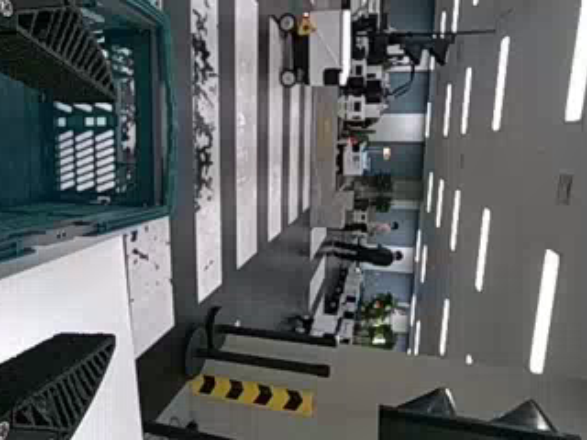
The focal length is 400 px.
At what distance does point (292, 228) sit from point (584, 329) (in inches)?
126.41

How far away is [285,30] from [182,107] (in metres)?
2.35

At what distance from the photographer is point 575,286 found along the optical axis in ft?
11.02

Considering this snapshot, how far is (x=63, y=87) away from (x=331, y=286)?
1043.6 cm

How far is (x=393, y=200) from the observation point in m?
14.09

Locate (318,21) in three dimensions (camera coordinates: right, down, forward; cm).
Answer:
(24.7, -202.8, 404.6)

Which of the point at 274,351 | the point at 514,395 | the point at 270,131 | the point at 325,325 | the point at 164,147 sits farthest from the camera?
the point at 325,325

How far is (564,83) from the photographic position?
150.21 inches

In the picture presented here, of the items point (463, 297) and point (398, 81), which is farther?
point (398, 81)

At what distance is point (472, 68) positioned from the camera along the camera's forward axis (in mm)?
7758

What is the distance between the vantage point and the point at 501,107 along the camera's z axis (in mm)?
5739

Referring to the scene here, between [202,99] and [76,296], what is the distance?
7.159 ft

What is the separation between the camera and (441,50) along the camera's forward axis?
582.4 cm

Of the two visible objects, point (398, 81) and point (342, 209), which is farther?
point (398, 81)

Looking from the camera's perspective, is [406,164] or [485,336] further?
[406,164]

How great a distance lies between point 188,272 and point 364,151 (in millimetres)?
7800

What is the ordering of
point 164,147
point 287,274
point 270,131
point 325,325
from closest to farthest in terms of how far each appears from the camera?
1. point 164,147
2. point 270,131
3. point 287,274
4. point 325,325

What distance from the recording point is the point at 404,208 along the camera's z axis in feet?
45.93

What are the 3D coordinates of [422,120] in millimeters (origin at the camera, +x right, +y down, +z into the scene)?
(4260, -3323, 13467)

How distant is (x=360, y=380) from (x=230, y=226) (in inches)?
57.12

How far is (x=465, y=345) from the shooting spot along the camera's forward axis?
22.197 feet

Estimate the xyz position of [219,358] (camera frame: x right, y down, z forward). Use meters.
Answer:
(-0.470, 0.874, 2.480)

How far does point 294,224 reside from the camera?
5.53 meters
